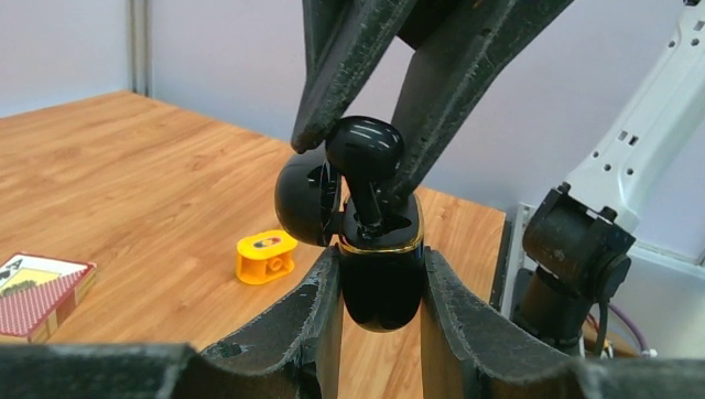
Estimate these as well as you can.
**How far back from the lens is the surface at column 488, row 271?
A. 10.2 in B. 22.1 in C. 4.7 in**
B

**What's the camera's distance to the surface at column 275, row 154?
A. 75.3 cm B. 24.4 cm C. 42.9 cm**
A

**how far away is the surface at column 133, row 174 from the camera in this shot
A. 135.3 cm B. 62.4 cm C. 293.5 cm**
B

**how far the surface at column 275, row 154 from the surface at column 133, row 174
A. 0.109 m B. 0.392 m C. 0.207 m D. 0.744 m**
C

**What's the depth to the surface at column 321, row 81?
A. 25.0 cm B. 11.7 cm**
B

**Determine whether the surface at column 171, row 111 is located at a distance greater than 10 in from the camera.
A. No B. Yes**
B

